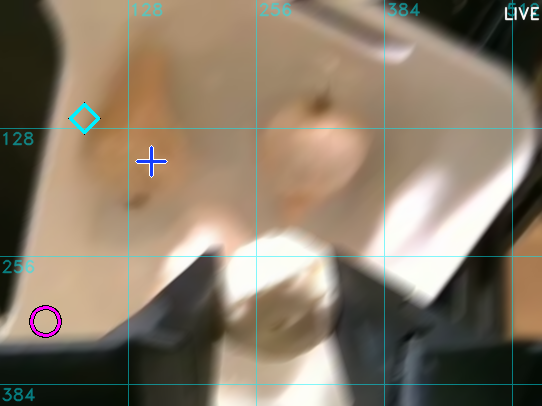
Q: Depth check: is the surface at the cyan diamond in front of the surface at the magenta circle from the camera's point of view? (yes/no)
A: yes
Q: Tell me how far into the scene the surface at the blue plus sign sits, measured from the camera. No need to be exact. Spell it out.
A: fourteen centimetres
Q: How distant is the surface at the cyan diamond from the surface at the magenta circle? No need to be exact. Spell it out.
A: nine centimetres
